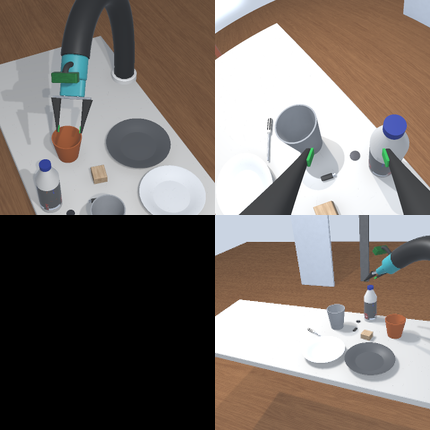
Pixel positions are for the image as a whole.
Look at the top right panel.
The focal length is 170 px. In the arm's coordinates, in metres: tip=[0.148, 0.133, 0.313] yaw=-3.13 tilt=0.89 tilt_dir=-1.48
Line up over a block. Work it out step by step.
Block: at (327, 212)
Going straight down, the gripper lands at: (358, 190)
Gap right in the image ≈ -0.061 m
Gap up in the image ≈ -0.049 m
Image right, in the arm's axes = (cos(yaw), sin(yaw)) = (cos(-3.13), sin(-3.13)) = (-1.000, -0.012)
Image up, in the arm's axes = (-sin(yaw), cos(yaw)) = (0.012, -1.000)
Move = gap right * image right + gap up * image up = -0.061 * (-1.000, -0.012) + (-0.049) * (0.012, -1.000) = (0.060, 0.050) m
Target = tip + move = (0.148, 0.133) + (0.060, 0.050) = (0.208, 0.183) m
Length of the move = sqrt(0.060^2 + 0.050^2) = 0.078 m
Lined up before the move (within 0.02 m)? 0.078 >= 0.02, so no
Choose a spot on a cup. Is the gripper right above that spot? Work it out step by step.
Cup: at (299, 128)
Going straight down, the gripper lands at: (358, 190)
Gap right in the image ≈ -0.135 m
Gap up in the image ≈ 0.136 m
Image right, in the arm's axes = (cos(yaw), sin(yaw)) = (cos(-3.13), sin(-3.13)) = (-1.000, -0.012)
Image up, in the arm's axes = (-sin(yaw), cos(yaw)) = (0.012, -1.000)
Move = gap right * image right + gap up * image up = -0.135 * (-1.000, -0.012) + 0.136 * (0.012, -1.000) = (0.137, -0.134) m
Target = tip + move = (0.148, 0.133) + (0.137, -0.134) = (0.285, -0.001) m
Length of the move = sqrt(0.137^2 + (-0.134)^2) = 0.192 m
Lined up (within 0.02 m)? 0.192 >= 0.02, so no
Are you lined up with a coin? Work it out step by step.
Coin: at (355, 155)
Going straight down, the gripper lands at: (358, 190)
Gap right in the image ≈ -0.008 m
Gap up in the image ≈ 0.078 m
Image right, in the arm's axes = (cos(yaw), sin(yaw)) = (cos(-3.13), sin(-3.13)) = (-1.000, -0.012)
Image up, in the arm's axes = (-sin(yaw), cos(yaw)) = (0.012, -1.000)
Move = gap right * image right + gap up * image up = -0.008 * (-1.000, -0.012) + 0.078 * (0.012, -1.000) = (0.009, -0.078) m
Target = tip + move = (0.148, 0.133) + (0.009, -0.078) = (0.157, 0.055) m
Length of the move = sqrt(0.009^2 + (-0.078)^2) = 0.079 m
Lined up (within 0.02 m)? 0.079 >= 0.02, so no
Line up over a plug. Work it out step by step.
Plug: at (328, 176)
Going straight down, the gripper lands at: (358, 190)
Gap right in the image ≈ -0.066 m
Gap up in the image ≈ 0.028 m
Image right, in the arm's axes = (cos(yaw), sin(yaw)) = (cos(-3.13), sin(-3.13)) = (-1.000, -0.012)
Image up, in the arm's axes = (-sin(yaw), cos(yaw)) = (0.012, -1.000)
Move = gap right * image right + gap up * image up = -0.066 * (-1.000, -0.012) + 0.028 * (0.012, -1.000) = (0.066, -0.027) m
Target = tip + move = (0.148, 0.133) + (0.066, -0.027) = (0.214, 0.106) m
Length of the move = sqrt(0.066^2 + (-0.027)^2) = 0.071 m
Lined up before the move (within 0.02 m)? 0.071 >= 0.02, so no
